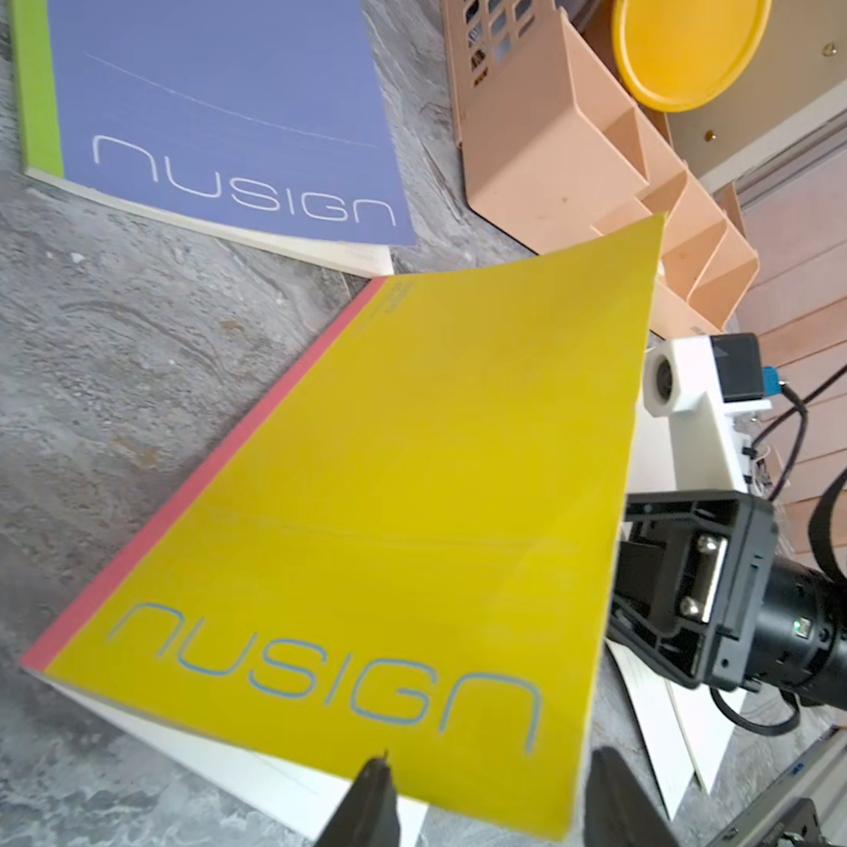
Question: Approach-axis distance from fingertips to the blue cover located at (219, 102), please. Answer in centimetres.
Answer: Approximately 21.2 centimetres.

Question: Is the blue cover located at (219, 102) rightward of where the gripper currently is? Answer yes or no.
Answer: No.

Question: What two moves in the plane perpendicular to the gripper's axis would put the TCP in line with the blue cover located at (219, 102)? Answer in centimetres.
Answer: 12.0 centimetres to the left, 12.2 centimetres up.

